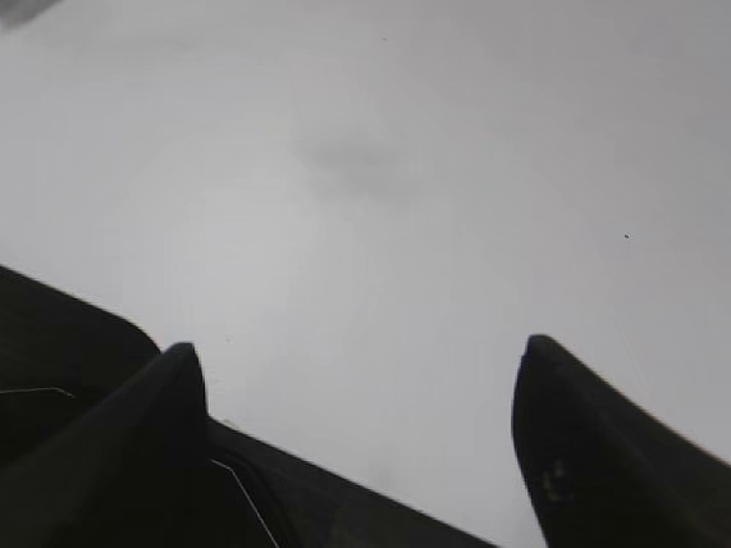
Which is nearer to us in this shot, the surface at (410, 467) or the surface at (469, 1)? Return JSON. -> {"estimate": "surface at (410, 467)"}
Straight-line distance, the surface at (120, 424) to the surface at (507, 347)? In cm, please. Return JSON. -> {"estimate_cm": 22.5}
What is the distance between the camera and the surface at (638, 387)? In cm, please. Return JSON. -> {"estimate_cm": 28.6}
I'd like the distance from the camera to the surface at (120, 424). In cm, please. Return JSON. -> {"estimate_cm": 8.9}
